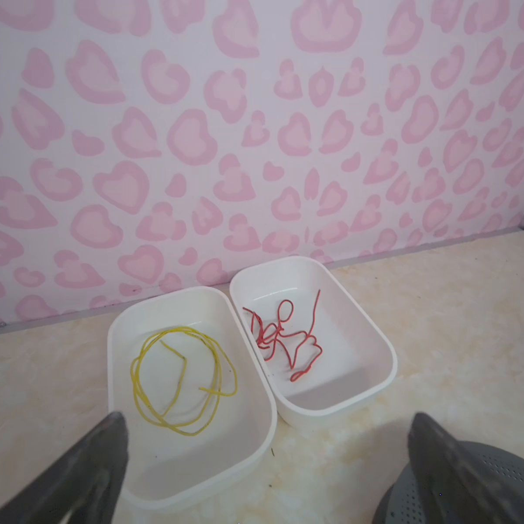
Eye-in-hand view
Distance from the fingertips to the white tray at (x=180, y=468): 29.2 centimeters.
